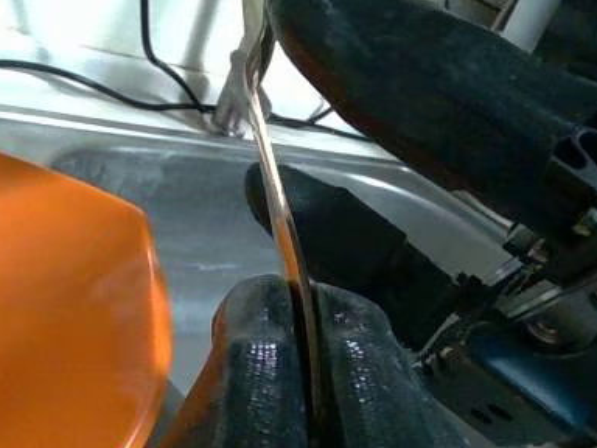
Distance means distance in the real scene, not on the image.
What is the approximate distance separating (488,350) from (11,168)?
0.600 feet

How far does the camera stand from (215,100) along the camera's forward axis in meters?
0.624

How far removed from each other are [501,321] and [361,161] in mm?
594

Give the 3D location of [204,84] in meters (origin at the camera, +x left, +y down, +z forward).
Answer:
(0.092, -0.135, 0.614)

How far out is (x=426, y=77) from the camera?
4.74 inches

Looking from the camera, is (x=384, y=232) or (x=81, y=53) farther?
(x=81, y=53)

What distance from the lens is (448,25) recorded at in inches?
4.91

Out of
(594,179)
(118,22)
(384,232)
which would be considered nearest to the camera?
(594,179)

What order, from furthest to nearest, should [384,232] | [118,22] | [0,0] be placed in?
[118,22] → [0,0] → [384,232]

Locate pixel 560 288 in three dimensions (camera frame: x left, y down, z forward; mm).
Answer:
(-47, 12, 118)

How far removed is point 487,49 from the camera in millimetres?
122

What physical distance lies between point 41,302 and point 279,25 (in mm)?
133

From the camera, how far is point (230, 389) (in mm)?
64

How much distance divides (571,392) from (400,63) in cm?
7.1

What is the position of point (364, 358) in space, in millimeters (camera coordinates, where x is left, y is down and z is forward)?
(-8, 16, 72)

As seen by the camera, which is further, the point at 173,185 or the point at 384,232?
the point at 173,185

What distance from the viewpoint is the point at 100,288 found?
0.202 meters

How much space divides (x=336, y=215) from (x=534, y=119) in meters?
0.092

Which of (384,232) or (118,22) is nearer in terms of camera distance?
(384,232)

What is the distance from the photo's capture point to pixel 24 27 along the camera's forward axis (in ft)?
1.607

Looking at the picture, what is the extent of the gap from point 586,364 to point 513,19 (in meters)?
0.690

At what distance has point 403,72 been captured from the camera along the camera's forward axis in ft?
0.401

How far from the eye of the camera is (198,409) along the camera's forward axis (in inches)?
2.49
